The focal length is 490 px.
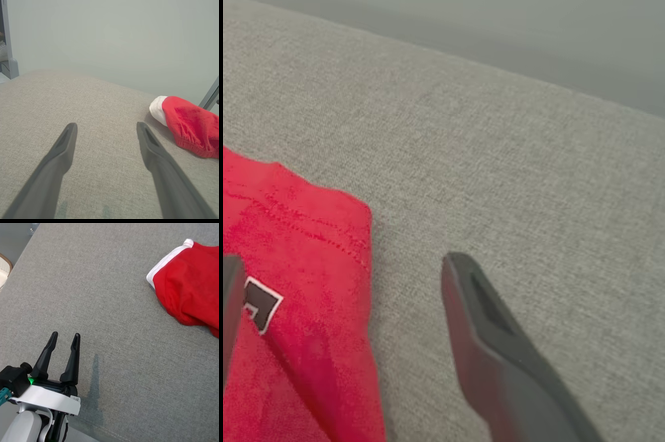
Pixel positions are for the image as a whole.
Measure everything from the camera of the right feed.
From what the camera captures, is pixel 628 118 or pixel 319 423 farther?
pixel 628 118

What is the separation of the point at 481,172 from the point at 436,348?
6.5 centimetres

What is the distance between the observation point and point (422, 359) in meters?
0.138

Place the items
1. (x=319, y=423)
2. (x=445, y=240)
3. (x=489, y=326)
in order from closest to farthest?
(x=489, y=326), (x=319, y=423), (x=445, y=240)

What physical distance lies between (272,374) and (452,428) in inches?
1.90

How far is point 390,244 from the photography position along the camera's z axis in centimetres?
16.0

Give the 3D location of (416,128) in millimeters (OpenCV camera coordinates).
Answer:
(-11, -35, 189)

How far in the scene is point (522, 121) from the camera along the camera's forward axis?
0.188 m

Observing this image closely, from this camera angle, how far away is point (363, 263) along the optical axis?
0.141m

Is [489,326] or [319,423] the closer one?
[489,326]

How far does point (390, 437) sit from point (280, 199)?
77 millimetres

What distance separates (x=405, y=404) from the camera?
13.1 centimetres

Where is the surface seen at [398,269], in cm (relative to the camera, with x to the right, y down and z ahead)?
(-1.4, 1.5, 15.4)

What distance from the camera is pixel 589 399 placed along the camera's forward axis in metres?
0.131

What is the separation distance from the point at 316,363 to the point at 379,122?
0.339 feet

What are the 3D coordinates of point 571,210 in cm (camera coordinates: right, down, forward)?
(3.8, -0.3, 16.4)

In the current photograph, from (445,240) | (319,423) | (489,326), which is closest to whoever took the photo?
(489,326)

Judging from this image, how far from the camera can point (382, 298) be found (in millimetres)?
149

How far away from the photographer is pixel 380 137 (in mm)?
187

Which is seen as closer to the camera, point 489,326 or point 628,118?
point 489,326

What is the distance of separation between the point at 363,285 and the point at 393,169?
54 mm

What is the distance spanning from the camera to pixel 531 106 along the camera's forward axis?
7.57 inches

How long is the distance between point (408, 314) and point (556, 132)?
0.086m
